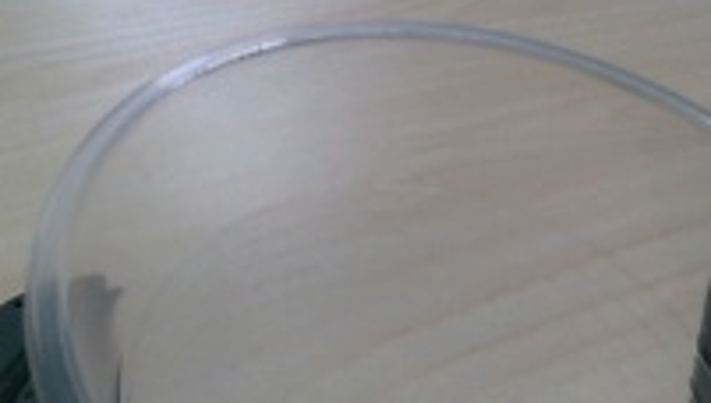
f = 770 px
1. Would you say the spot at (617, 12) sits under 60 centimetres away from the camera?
Yes
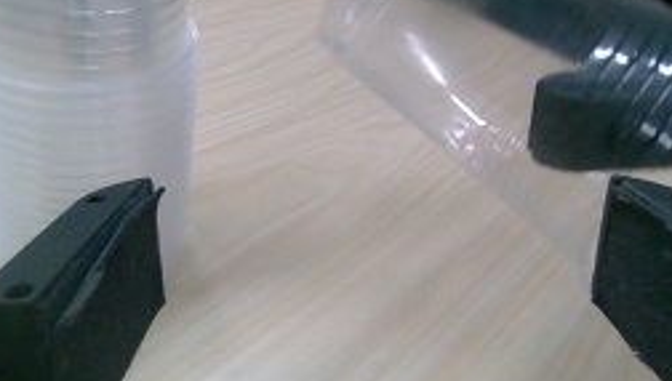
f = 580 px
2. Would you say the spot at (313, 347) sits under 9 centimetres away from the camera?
No
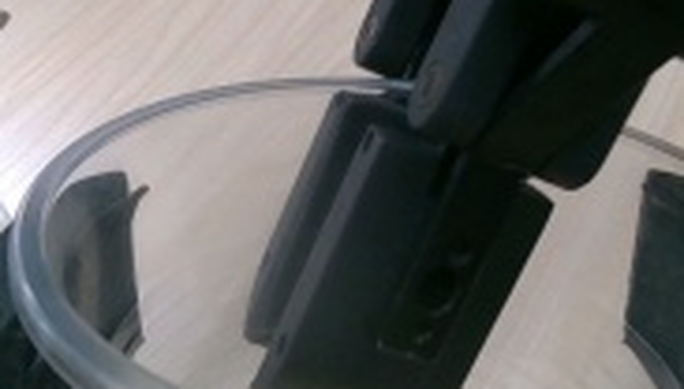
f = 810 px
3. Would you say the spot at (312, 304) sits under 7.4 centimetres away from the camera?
No
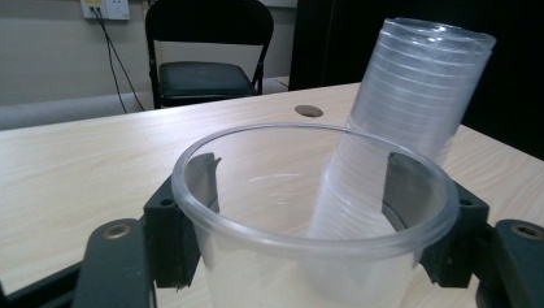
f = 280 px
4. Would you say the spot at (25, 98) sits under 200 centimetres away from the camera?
Yes
